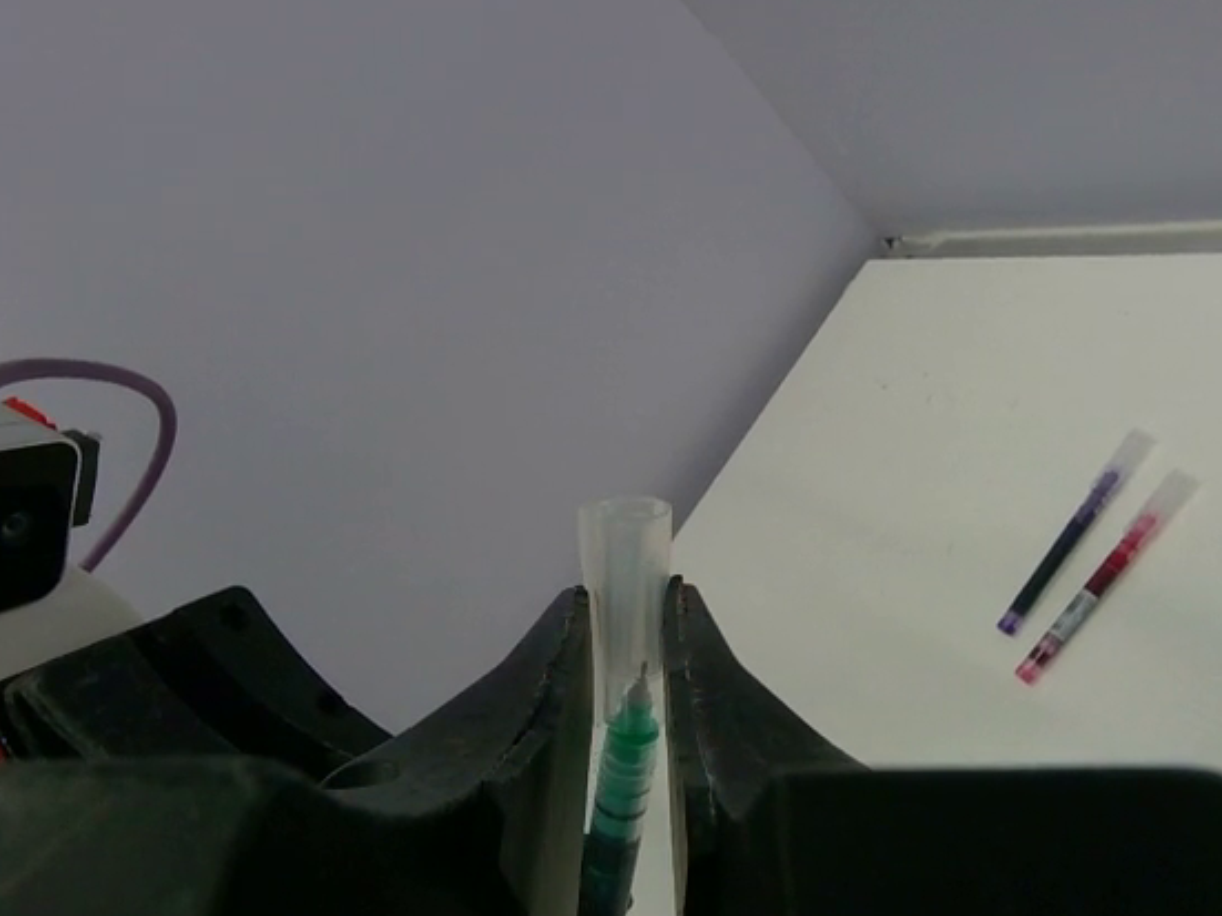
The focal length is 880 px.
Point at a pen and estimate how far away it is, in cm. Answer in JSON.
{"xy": [1178, 486], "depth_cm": 46.8}
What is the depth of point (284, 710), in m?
0.19
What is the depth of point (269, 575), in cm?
67.1
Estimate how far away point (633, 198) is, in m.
0.72
